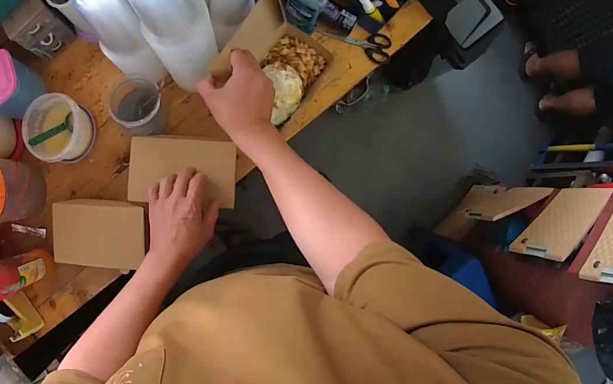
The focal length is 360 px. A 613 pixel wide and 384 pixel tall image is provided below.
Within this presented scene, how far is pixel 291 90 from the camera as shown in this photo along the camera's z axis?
2.008 ft

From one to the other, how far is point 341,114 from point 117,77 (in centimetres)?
96.4

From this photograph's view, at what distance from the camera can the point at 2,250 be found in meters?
0.54

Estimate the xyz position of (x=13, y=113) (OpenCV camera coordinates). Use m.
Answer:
(-0.593, -0.145, 0.538)

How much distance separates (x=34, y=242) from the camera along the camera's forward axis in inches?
22.05

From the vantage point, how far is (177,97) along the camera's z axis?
2.024ft

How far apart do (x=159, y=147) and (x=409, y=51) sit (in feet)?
2.51

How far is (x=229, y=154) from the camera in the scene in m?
0.58

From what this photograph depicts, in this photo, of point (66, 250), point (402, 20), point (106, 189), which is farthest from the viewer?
point (402, 20)

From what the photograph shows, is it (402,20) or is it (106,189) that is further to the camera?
(402,20)

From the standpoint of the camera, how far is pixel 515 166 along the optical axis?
1.69 m

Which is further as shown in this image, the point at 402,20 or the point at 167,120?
the point at 402,20

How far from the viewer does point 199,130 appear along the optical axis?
23.94 inches

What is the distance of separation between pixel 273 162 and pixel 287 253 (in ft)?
0.73

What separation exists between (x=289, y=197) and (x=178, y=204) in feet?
0.56

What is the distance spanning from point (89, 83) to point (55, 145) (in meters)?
0.14

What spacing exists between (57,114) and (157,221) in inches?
11.66

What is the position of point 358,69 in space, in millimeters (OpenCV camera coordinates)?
(107, -236, 675)

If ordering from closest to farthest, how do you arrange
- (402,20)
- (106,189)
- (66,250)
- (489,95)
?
(66,250)
(106,189)
(402,20)
(489,95)

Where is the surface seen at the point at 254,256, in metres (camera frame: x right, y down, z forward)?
(-0.090, 0.117, 0.634)

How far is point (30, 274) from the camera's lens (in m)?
0.47

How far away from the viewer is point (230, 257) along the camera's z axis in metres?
0.63
